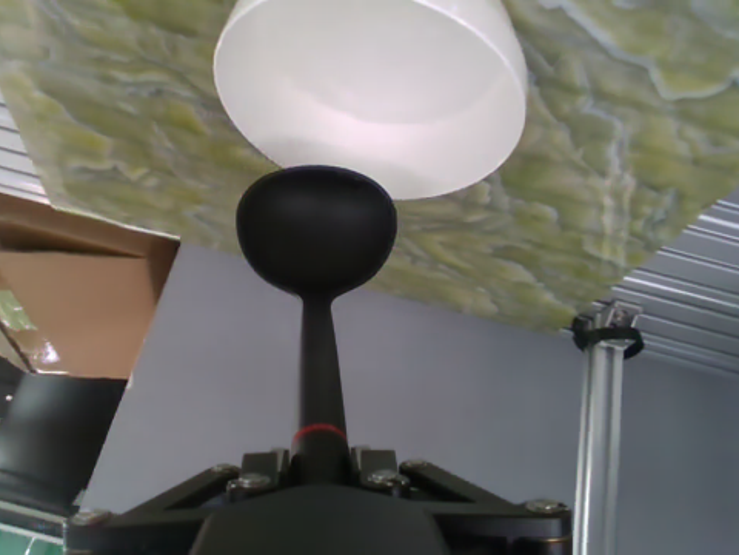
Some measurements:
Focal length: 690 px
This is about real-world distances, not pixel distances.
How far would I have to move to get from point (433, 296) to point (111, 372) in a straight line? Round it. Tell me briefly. Point (433, 296) and point (111, 372) are 119 centimetres apart.
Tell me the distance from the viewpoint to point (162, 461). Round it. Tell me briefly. Looking through the camera, point (162, 461) is about 76 centimetres away.
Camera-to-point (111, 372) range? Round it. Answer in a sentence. As far as I can tell, point (111, 372) is 172 centimetres from the camera.
